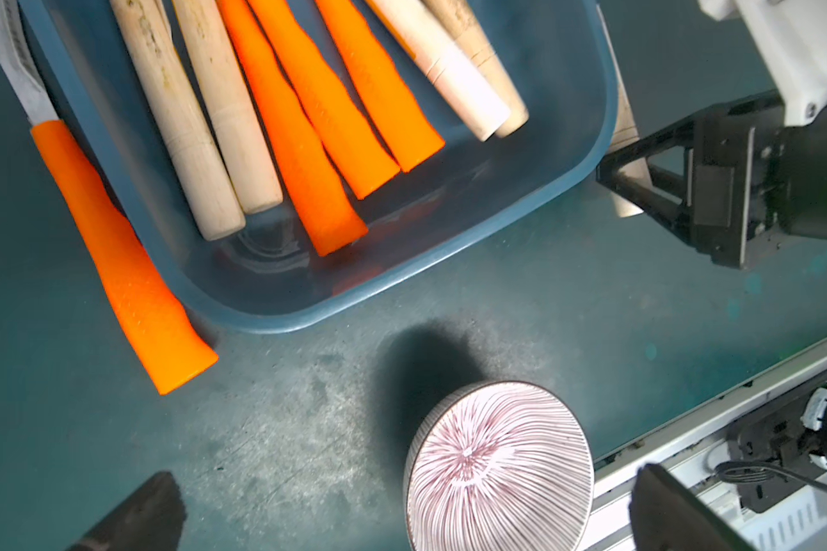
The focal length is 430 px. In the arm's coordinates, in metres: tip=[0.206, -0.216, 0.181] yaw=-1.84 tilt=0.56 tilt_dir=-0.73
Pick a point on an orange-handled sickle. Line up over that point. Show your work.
Orange-handled sickle: at (117, 251)
Spot straight below the gripper: (316, 360)
Gap right in the image ≈ -0.104 m
Gap up in the image ≈ 0.062 m
Image right, in the arm's axes = (cos(yaw), sin(yaw)) = (cos(-1.84), sin(-1.84)) = (-0.266, -0.964)
Image up, in the arm's axes = (-sin(yaw), cos(yaw)) = (0.964, -0.266)
Move = gap right · image right + gap up · image up = -0.104 · (-0.266, -0.964) + 0.062 · (0.964, -0.266) = (0.087, 0.084) m
New position = tip + move = (0.206, -0.216) + (0.087, 0.084) = (0.293, -0.132) m
Length of the move = √(0.087² + 0.084²) = 0.121 m
Lined up before moving (within 0.02 m)? 0.121 ≥ 0.02, so no
